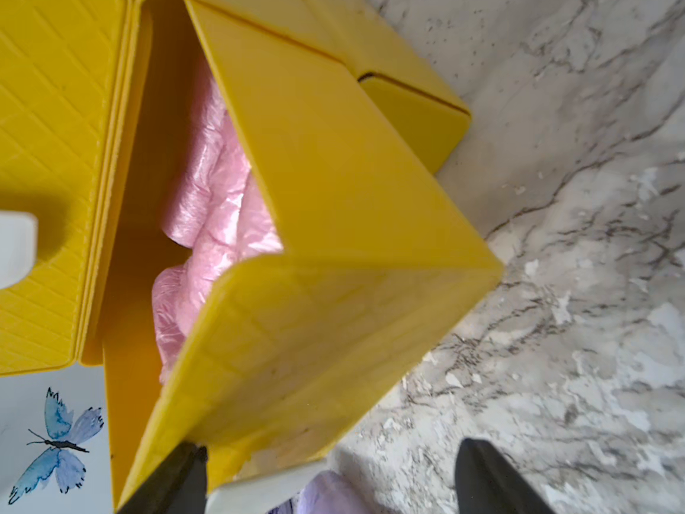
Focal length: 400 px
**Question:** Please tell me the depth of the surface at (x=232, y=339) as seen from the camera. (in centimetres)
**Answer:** approximately 7.1 cm

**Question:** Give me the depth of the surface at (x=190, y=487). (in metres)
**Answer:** approximately 0.085 m

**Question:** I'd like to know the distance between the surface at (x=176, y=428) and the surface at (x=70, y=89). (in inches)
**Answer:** approximately 3.6 in

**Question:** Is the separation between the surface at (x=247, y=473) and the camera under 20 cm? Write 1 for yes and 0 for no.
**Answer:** 1

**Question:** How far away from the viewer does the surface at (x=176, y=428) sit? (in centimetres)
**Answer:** approximately 8.4 cm

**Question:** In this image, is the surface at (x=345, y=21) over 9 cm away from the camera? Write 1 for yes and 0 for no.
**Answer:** 1

